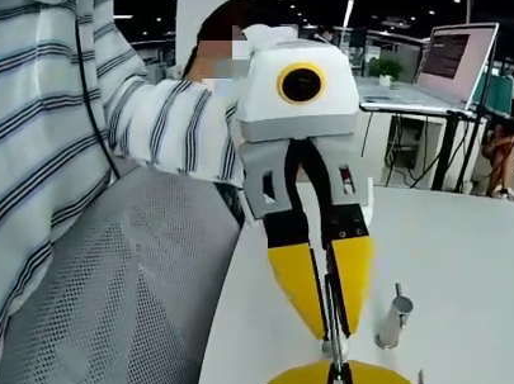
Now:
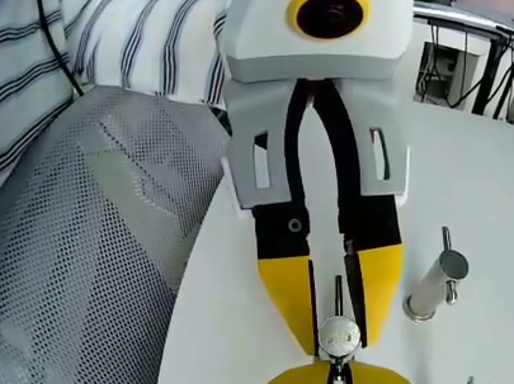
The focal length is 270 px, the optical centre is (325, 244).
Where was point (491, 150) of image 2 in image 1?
[443, 220]
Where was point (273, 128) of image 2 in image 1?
moved
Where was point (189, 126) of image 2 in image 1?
[204, 210]
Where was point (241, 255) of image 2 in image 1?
[255, 311]
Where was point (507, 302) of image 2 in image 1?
[455, 332]
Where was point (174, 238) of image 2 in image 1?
[196, 298]
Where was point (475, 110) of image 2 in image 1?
[435, 183]
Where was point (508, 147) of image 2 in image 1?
[461, 213]
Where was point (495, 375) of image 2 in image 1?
[451, 383]
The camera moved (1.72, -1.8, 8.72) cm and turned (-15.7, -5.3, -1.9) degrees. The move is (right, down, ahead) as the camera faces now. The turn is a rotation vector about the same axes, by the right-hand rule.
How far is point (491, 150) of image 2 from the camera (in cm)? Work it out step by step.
In image 1: (443, 220)
Lens distortion: too large to triangulate
Estimated depth ≈ 31.9 cm
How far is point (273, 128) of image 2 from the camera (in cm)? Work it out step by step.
In image 1: it moved, so can't triangulate
Estimated depth ≈ 10.7 cm
